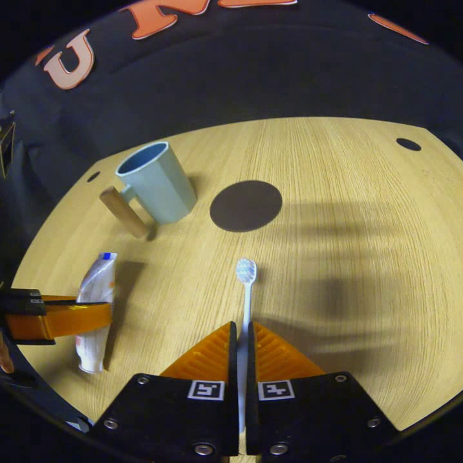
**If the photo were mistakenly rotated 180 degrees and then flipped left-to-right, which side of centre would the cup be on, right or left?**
left

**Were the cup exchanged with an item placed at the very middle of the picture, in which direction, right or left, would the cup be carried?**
right

